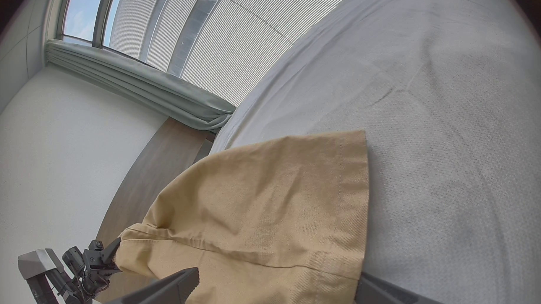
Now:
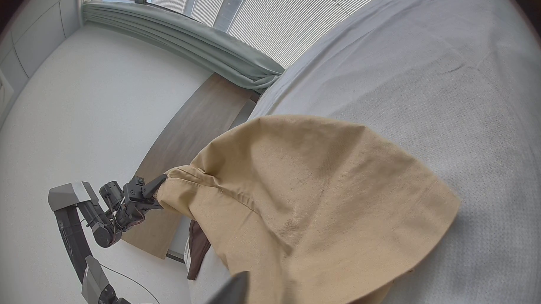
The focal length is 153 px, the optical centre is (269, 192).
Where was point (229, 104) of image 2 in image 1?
[186, 147]
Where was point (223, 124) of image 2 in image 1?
[182, 168]
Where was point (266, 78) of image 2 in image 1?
[220, 118]
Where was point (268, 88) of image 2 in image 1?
[223, 127]
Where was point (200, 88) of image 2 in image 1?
[156, 134]
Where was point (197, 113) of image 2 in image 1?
[155, 160]
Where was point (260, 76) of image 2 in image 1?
[213, 117]
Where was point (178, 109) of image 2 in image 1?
[135, 158]
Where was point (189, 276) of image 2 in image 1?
out of view
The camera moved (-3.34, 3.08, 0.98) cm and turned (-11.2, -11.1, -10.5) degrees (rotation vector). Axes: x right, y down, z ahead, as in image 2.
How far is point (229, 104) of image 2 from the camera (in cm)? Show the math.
Match in image 1: (186, 147)
Lens distortion: too large to triangulate
Estimated depth ≈ 110.7 cm
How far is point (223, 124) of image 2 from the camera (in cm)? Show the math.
Match in image 1: (182, 168)
Lens distortion: too large to triangulate
Estimated depth ≈ 106.5 cm
